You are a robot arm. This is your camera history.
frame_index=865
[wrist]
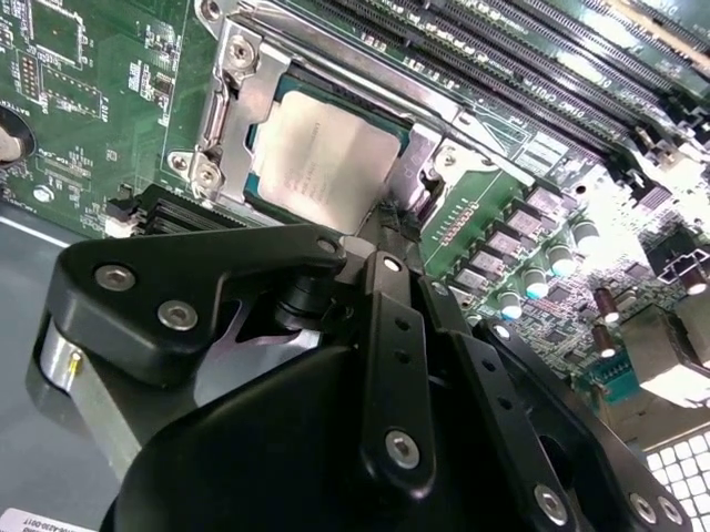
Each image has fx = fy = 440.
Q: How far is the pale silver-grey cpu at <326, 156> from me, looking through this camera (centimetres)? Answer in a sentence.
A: The distance between the lens and the pale silver-grey cpu at <326, 156> is 14 centimetres.
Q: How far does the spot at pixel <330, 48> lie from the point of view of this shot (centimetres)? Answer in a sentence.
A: Looking through the camera, the spot at pixel <330, 48> is about 12 centimetres away.
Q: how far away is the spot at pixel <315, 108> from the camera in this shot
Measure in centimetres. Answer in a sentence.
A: The spot at pixel <315, 108> is at a depth of 13 centimetres.
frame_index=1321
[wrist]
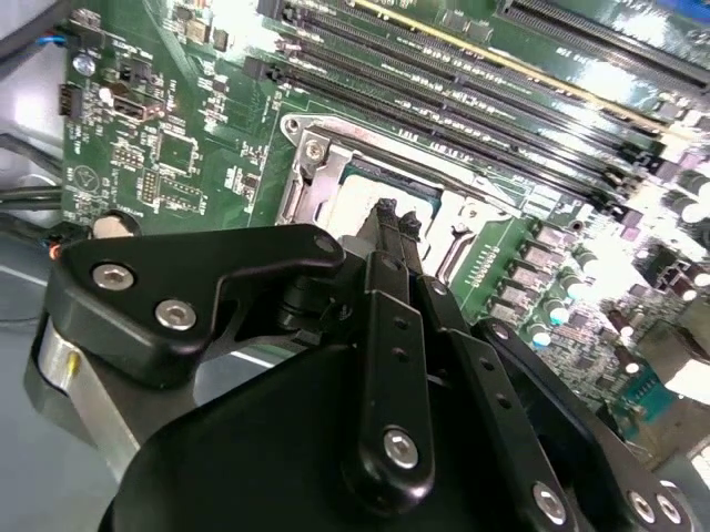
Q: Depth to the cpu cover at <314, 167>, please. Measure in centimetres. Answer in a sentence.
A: The estimated depth of the cpu cover at <314, 167> from the camera is 18 centimetres.
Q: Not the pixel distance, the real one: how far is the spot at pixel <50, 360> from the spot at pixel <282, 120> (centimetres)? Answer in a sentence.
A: A string stretched from the spot at pixel <50, 360> to the spot at pixel <282, 120> would measure 13 centimetres.
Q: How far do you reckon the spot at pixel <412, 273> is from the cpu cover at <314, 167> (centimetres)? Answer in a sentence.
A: As the crow flies, the spot at pixel <412, 273> to the cpu cover at <314, 167> is 8 centimetres.
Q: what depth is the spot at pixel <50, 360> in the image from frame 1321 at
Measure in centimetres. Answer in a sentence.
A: The z-distance from the camera to the spot at pixel <50, 360> in the image from frame 1321 is 7 centimetres.
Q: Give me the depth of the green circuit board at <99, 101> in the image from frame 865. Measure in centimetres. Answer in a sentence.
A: From where the picture was taken, the green circuit board at <99, 101> in the image from frame 865 is about 15 centimetres away.
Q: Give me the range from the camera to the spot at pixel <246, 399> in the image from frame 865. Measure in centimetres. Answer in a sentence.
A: Looking through the camera, the spot at pixel <246, 399> in the image from frame 865 is about 7 centimetres away.
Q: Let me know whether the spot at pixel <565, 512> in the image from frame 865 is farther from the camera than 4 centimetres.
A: yes
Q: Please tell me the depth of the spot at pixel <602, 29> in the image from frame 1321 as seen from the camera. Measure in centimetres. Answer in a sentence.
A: Along the camera's viewing axis, the spot at pixel <602, 29> in the image from frame 1321 is 14 centimetres out.
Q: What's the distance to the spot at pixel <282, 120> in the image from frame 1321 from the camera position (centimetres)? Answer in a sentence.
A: From the lens, the spot at pixel <282, 120> in the image from frame 1321 is about 18 centimetres away.
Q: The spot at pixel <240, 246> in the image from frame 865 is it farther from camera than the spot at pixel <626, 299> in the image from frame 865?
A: no
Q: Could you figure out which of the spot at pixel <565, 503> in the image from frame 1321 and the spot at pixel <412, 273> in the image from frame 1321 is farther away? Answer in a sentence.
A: Of the two, the spot at pixel <565, 503> in the image from frame 1321 and the spot at pixel <412, 273> in the image from frame 1321, the farther is the spot at pixel <412, 273> in the image from frame 1321.
